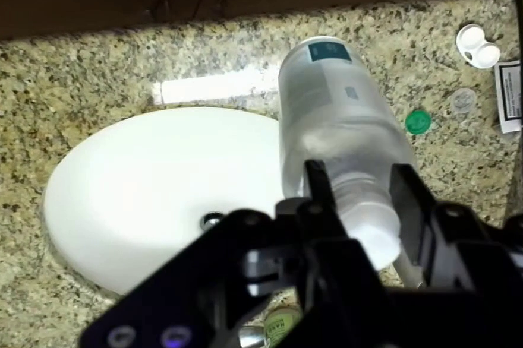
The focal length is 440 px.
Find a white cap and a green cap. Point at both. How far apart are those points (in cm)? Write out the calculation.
White cap: at (370, 220), depth: about 15.2 cm
Green cap: at (418, 122), depth: about 55.8 cm
Gap in the image plane: about 15.0 cm
Depth gap = 55.8 - 15.2 = 40.6 cm
Straight-line distance = sqrt(gap in the image plane^2 + depth gap^2) = sqrt(15.0^2 + 40.6^2) = 43.3 cm
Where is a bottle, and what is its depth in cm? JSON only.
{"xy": [339, 123], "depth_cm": 18.7}
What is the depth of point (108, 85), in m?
0.507
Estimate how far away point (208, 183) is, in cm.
58.9
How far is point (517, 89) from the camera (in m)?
0.503
